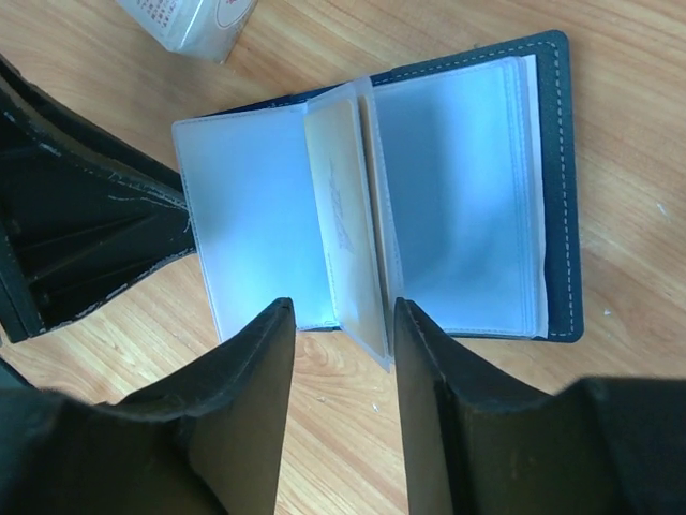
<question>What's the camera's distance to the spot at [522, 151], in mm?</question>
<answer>156 mm</answer>
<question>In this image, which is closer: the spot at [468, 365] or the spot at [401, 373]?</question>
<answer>The spot at [468, 365]</answer>
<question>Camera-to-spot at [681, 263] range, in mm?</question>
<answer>154 mm</answer>
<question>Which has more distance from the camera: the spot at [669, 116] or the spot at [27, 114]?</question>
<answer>The spot at [669, 116]</answer>
